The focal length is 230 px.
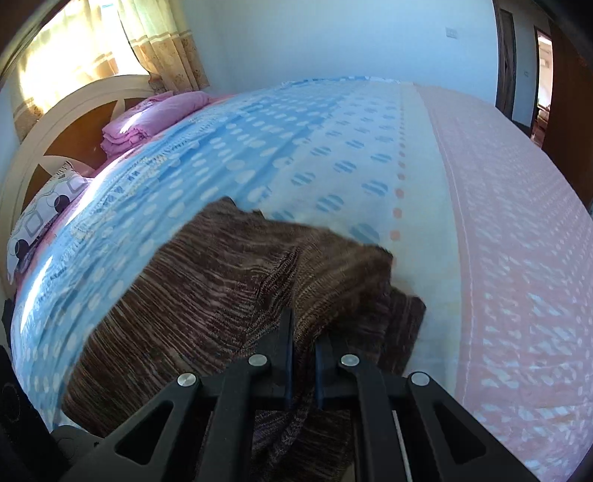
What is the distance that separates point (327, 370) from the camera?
0.069m

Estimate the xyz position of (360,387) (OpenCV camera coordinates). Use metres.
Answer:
(0.019, 0.044, 0.058)

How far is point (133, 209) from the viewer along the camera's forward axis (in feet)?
1.189

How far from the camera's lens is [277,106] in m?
0.610

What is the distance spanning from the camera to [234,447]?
3.5cm

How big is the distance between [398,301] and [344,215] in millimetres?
111

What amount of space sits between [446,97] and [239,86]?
2.016 meters

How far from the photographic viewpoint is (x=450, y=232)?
18.4 centimetres

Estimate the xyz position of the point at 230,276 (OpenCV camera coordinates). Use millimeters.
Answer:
(-45, 24, 152)

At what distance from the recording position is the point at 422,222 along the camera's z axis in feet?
0.653

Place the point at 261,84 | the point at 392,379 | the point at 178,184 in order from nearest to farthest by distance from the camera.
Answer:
the point at 392,379 → the point at 178,184 → the point at 261,84

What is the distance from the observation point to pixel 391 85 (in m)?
0.706

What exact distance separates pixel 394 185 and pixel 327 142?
0.150 meters

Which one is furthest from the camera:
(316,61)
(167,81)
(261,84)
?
(261,84)

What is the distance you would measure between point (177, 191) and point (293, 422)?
374mm

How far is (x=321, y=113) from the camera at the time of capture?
1.533 feet

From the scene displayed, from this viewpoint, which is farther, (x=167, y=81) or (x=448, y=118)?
(x=167, y=81)

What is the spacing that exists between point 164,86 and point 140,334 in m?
1.731

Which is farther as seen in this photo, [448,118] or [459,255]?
[448,118]

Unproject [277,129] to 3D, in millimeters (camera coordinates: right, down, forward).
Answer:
(-40, -234, 441)

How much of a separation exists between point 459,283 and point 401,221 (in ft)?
0.270

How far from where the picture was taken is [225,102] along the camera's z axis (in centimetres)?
96.9

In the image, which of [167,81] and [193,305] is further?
[167,81]
